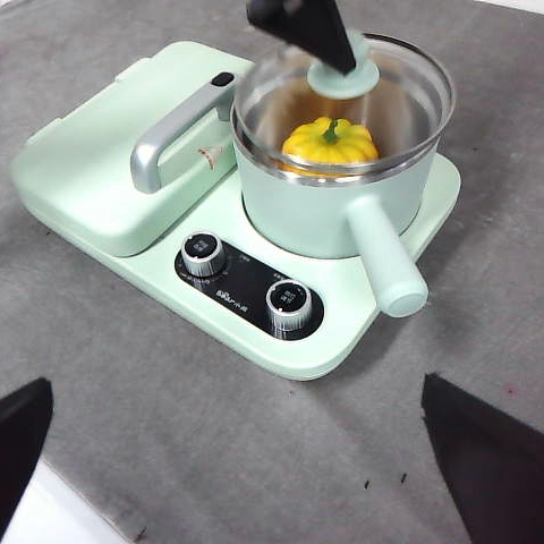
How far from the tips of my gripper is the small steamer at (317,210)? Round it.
roughly 26 cm

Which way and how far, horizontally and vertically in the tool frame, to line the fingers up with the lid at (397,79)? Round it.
12 cm right / 7 cm up

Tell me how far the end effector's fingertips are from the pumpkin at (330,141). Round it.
roughly 33 cm

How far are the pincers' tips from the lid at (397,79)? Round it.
roughly 34 cm

